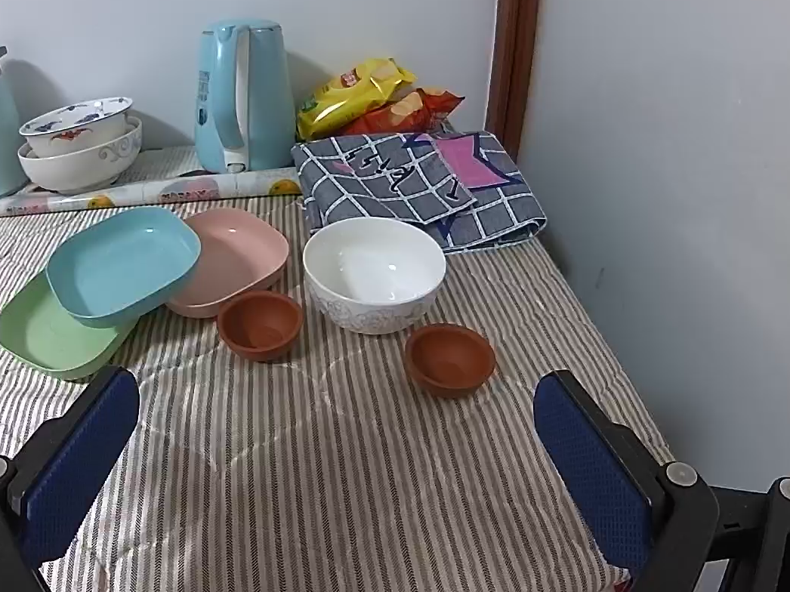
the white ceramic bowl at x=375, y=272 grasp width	11.7 cm
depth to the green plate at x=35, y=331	37.9 cm
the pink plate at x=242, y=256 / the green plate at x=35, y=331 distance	23.3 cm
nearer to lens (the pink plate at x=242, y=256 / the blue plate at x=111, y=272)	the blue plate
